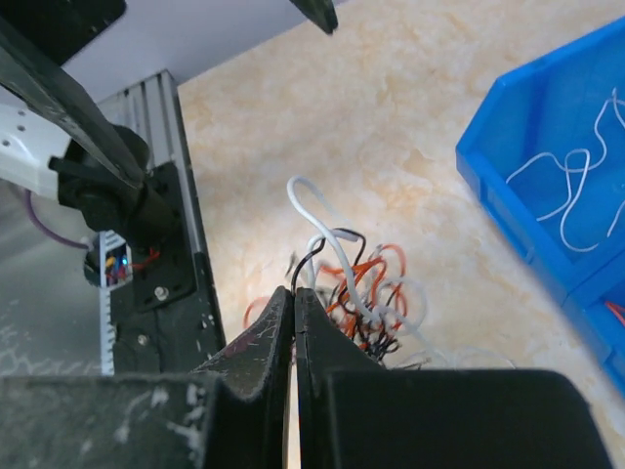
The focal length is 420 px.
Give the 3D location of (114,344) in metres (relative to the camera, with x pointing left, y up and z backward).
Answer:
(0.205, -0.114, -0.433)

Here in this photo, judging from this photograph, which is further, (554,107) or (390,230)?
(390,230)

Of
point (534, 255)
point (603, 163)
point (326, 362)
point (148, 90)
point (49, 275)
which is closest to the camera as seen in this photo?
point (326, 362)

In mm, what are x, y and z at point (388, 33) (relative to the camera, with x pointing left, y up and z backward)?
(-99, 263, -553)

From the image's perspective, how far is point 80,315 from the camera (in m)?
0.469

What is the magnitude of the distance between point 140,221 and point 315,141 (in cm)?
21.6

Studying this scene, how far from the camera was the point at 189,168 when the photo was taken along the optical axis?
0.555 meters

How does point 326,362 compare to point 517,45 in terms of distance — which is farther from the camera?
point 517,45

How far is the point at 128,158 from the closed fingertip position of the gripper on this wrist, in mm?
78

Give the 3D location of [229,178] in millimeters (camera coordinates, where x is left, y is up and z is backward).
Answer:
(100, 68, -512)

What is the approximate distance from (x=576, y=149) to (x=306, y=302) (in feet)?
1.199

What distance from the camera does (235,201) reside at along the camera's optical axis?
19.30 inches

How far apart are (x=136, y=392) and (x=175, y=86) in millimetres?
716

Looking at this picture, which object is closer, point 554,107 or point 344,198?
point 554,107

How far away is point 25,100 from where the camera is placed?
0.438 ft

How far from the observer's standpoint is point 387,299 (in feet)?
1.237

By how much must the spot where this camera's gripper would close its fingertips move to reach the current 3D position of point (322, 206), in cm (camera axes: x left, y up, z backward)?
(-1.6, 5.1, -30.0)

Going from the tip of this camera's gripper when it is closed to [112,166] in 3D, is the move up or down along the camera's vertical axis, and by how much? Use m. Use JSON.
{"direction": "up", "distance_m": 0.044}

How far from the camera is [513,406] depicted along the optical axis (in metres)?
0.032

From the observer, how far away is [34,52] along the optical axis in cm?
14.2

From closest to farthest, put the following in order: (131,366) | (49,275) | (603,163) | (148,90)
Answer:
(603,163)
(131,366)
(49,275)
(148,90)

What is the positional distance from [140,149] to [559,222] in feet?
1.271

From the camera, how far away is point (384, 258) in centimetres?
39.8

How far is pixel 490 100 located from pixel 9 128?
39.1 centimetres

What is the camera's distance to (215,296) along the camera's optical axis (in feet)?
1.446

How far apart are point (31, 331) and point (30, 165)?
228 millimetres

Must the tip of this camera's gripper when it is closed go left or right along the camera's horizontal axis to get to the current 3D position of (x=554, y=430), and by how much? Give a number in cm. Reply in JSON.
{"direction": "right", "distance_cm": 2.3}
